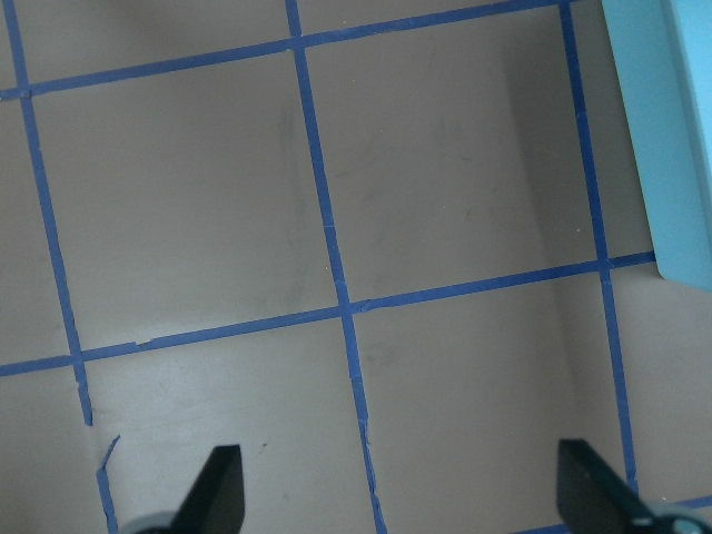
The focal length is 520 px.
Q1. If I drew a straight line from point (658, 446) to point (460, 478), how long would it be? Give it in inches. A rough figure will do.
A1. Approximately 7 in

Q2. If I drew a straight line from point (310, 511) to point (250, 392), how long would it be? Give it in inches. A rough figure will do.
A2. Approximately 5 in

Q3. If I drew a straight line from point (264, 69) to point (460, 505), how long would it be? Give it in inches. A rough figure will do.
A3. Approximately 17 in

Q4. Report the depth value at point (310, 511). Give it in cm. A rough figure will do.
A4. Approximately 48 cm

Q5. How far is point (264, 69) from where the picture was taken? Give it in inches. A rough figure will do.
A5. Approximately 18 in

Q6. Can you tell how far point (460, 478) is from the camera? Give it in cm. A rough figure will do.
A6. Approximately 48 cm

